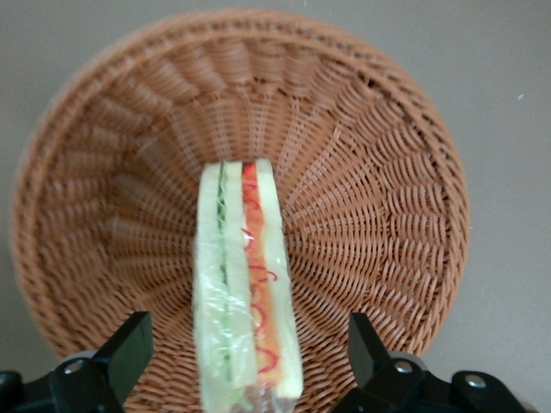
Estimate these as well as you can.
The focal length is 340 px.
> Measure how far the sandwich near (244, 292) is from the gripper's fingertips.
1.6 centimeters.
